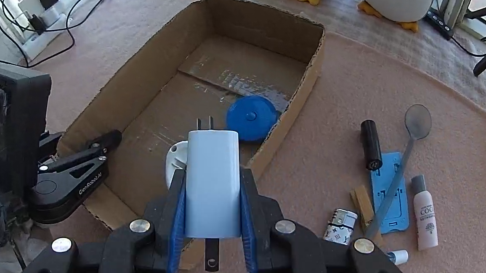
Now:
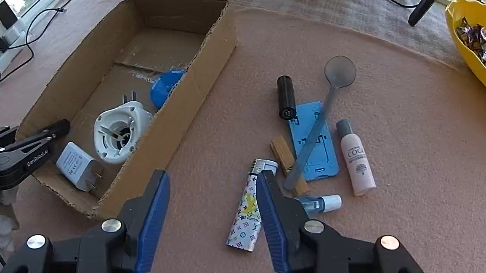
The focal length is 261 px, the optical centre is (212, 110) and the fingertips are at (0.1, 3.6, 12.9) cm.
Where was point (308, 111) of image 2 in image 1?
[388, 162]
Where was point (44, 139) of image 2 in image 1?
[97, 158]
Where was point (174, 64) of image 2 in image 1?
[251, 85]
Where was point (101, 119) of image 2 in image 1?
[176, 151]
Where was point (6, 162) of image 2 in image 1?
[53, 190]
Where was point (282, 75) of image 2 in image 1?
[366, 119]
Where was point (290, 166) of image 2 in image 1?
[369, 220]
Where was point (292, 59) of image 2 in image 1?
[373, 100]
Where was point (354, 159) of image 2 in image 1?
[425, 218]
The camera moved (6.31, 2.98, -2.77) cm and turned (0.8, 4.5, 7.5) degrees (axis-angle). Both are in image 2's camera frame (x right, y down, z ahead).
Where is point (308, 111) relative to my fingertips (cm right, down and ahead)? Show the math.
Match in image 1: (388, 162)
Lens distortion: too large to triangulate
Depth ≈ 24.2 cm
Right of the camera ≈ 9.4 cm
Down from the camera ≈ 0.1 cm
From the fingertips = (right, down, depth) - fingertips = (9.4, 0.1, 24.2) - (0.1, 3.6, 12.9) = (9.3, -3.5, 11.3) cm
Is that point where the fingertips would close? no
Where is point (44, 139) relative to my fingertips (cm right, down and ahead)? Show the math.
Match in image 1: (97, 158)
Lens distortion: significant, but it mostly cancels in the depth
Corrected for the turn = (97, 158) rotated by (-0.8, -4.5, -7.5) degrees = (79, 180)
Shift in y = 180 - 139 = 41 px
Pixels from centre = 180 - 110 = 70 px
Depth = (focal length × move down - pixels from centre × move ahead) / shift = (261 × 2.98 - 70 × (-2.77)) / 41 = (777.78 - (-193.9)) / 41 = 971.68 / 41 = 23.7 cm
Right of the camera ≈ -18.0 cm
Down from the camera ≈ 3.1 cm
From the fingertips = (right, down, depth) - fingertips = (-18.0, 3.1, 23.7) - (0.1, 3.6, 12.9) = (-18.1, -0.5, 10.8) cm
Is that point where the fingertips would close? no
